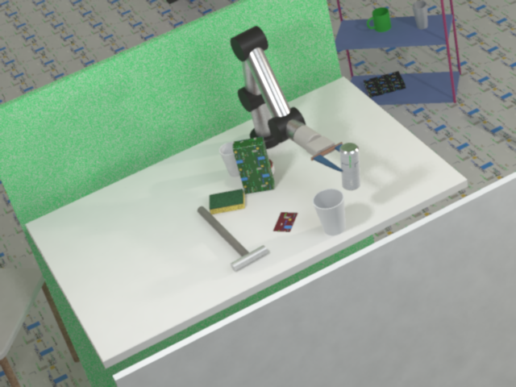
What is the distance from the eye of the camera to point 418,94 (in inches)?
212.93

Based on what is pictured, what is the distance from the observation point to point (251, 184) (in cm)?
358.8

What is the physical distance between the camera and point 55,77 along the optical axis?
6.253 metres

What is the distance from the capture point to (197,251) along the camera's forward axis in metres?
3.451

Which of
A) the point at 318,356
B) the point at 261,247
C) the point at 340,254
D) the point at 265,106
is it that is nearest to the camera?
the point at 318,356

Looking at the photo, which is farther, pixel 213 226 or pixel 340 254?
pixel 340 254

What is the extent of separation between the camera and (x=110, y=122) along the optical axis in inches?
147.11

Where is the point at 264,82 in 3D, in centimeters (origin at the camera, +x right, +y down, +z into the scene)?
(1.8, -32.9, 350.5)

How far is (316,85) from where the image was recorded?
13.220ft

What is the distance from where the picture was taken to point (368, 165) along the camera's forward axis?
3.595m

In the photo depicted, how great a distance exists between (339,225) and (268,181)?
32.9 cm

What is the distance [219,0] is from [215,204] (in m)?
3.173

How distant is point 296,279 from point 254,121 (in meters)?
0.906

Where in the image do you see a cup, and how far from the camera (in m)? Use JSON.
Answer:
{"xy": [330, 210], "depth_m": 3.304}

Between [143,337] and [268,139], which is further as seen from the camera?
[268,139]

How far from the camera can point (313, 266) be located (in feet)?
14.583

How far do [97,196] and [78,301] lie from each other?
48.5 centimetres

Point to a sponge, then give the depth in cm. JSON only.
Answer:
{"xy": [226, 201], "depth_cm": 355.9}

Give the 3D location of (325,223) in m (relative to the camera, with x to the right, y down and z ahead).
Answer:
(0.191, 0.086, 3.349)
